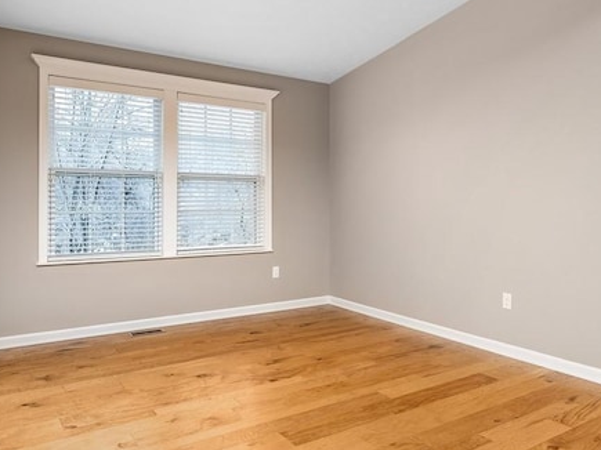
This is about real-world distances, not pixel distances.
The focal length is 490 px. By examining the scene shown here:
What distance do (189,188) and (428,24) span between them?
2.57m

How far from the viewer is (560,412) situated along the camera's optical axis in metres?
2.57

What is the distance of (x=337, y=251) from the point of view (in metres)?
5.27

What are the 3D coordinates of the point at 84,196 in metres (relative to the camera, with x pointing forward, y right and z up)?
(4.06, -1.78, 0.24)

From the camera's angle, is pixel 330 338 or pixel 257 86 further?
pixel 257 86

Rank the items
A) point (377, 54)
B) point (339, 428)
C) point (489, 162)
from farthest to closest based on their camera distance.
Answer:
1. point (377, 54)
2. point (489, 162)
3. point (339, 428)

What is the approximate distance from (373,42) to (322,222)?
6.41 ft

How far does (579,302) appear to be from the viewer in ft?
10.2

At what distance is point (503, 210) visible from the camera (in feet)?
11.6

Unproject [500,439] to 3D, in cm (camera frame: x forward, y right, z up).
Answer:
(228, 93, -99)

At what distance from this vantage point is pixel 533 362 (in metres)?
3.34

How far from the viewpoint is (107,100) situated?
4100 millimetres

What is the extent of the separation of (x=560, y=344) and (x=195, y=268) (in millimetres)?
3032

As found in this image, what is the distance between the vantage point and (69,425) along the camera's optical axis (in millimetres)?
2468

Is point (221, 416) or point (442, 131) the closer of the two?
point (221, 416)

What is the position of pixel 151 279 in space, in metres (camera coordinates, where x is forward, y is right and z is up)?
(4.34, -1.31, -0.48)

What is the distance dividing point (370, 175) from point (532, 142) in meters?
1.72

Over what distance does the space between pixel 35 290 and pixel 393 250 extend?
3029mm

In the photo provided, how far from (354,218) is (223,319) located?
1645 millimetres

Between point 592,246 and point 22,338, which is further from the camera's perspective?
point 22,338

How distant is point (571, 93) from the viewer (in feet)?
10.1

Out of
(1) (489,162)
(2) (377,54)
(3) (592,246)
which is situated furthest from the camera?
(2) (377,54)

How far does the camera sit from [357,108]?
4.93 m
